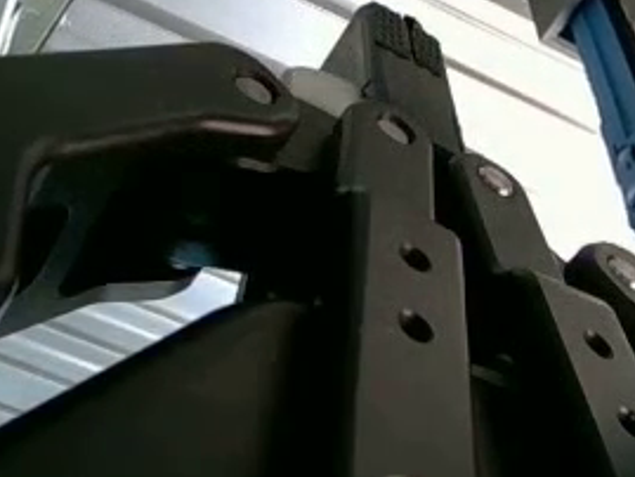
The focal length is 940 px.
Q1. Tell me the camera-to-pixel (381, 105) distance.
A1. Close to 13.0 cm.

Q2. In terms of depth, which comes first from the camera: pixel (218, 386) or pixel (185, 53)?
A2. Pretty sure it's pixel (218, 386).

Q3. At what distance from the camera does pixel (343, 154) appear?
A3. About 11.3 cm from the camera.

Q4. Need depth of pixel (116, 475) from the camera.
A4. It's 6.9 cm away.

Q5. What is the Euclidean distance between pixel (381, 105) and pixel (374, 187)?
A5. It comes to 2.6 cm.

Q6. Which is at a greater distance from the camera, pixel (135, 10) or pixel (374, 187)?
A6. The more distant is pixel (135, 10).

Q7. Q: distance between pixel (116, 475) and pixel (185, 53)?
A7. Straight line: 6.0 cm.

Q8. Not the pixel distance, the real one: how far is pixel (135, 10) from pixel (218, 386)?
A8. It comes to 33.0 cm.

